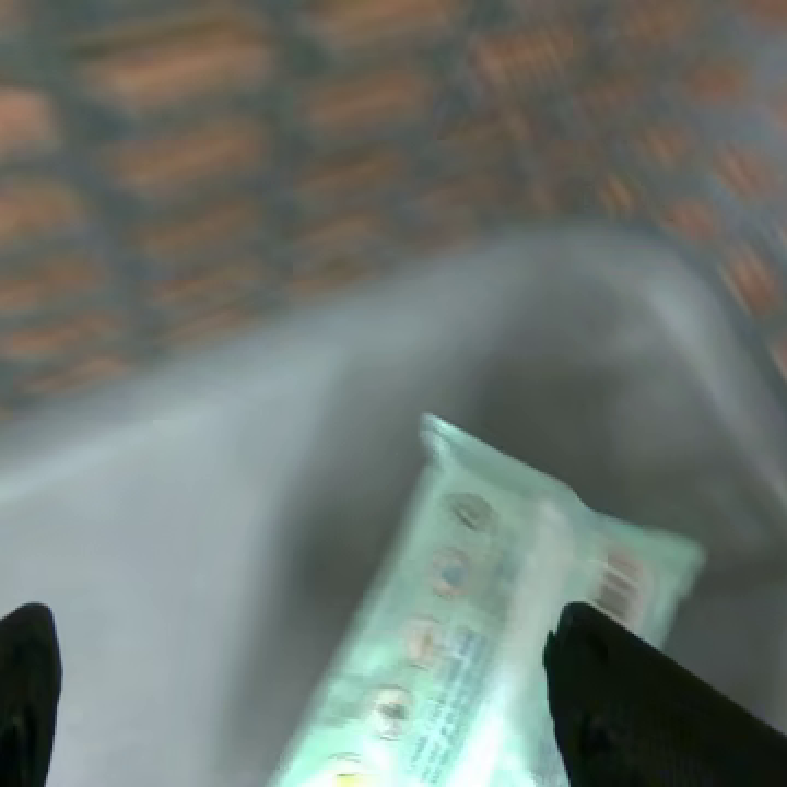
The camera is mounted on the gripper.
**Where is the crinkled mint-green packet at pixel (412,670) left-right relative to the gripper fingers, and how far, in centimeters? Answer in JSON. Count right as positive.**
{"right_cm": 3.1}

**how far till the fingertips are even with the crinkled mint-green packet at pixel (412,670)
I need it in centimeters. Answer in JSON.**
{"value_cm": 6.7}

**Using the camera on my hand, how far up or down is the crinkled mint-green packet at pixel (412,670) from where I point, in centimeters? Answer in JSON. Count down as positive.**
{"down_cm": 7.7}

